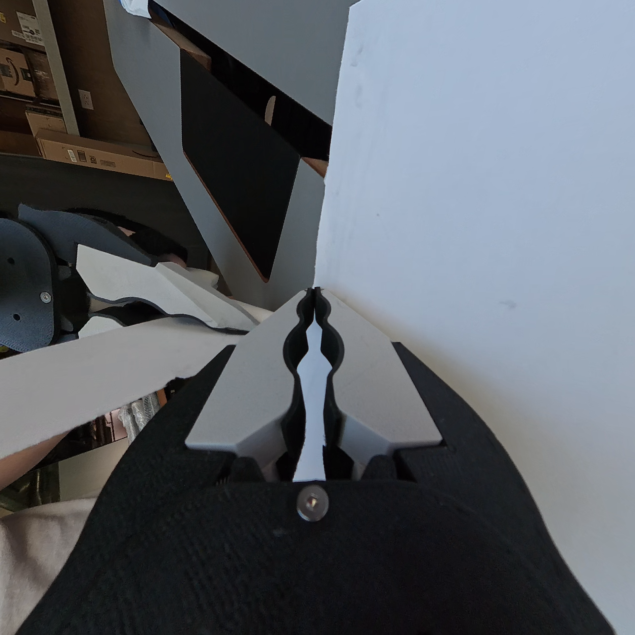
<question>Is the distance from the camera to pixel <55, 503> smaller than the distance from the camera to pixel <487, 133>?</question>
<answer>No</answer>
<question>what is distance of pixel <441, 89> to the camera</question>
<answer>Pixel <441, 89> sits about 0.084 metres away.</answer>
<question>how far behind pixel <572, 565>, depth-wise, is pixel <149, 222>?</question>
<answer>2.576 metres, approximately.</answer>
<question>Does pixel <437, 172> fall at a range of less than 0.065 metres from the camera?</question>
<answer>No</answer>
